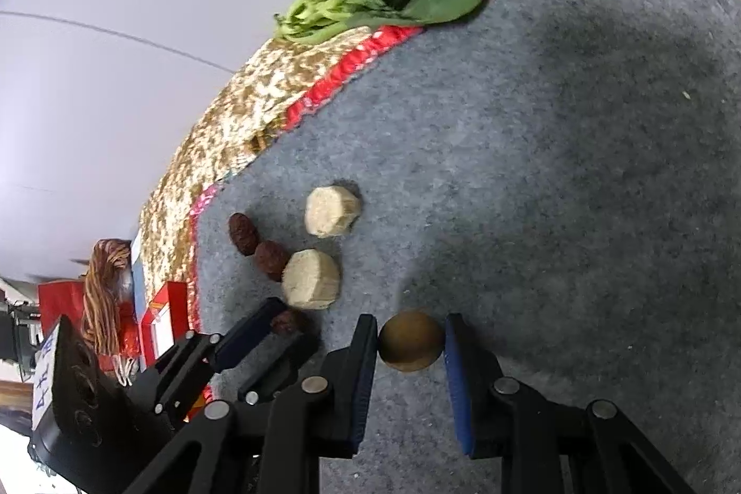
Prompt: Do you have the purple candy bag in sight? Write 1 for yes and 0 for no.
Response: 0

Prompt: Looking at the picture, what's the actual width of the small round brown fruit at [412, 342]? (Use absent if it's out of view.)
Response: 2.5 cm.

